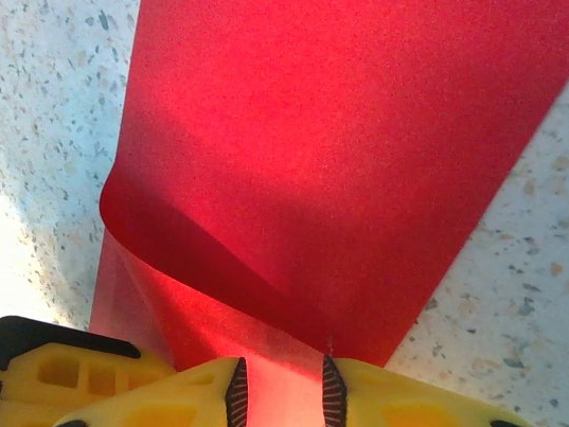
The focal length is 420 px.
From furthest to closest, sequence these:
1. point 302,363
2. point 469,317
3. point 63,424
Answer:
point 302,363 → point 469,317 → point 63,424

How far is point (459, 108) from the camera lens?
0.07 metres

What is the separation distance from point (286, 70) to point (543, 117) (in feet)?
0.16

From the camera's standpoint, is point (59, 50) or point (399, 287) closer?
point (399, 287)

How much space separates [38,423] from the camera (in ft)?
0.29

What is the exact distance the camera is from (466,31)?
0.07 metres

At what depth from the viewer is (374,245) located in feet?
0.29

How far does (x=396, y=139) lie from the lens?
3.21 inches

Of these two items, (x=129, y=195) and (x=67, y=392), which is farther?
(x=129, y=195)

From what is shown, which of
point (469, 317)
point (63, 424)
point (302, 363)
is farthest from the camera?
point (302, 363)

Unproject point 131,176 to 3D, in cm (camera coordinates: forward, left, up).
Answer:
(12.2, 4.5, 1.1)

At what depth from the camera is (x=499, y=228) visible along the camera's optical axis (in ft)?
0.25

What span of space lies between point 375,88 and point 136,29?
0.220 feet

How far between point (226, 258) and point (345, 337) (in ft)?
0.12

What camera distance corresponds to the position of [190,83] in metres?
0.10

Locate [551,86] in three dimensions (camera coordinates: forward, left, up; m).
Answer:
(0.067, -0.043, 0.020)

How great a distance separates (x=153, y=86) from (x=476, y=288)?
9.2 cm

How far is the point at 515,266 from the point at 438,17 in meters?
0.05

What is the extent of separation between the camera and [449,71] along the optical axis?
0.243 feet

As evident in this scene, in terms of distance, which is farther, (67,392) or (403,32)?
(67,392)

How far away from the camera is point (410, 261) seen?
85 millimetres

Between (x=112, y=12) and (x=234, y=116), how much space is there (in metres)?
0.05

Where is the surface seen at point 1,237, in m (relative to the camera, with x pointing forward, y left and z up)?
(0.174, 0.121, -0.010)
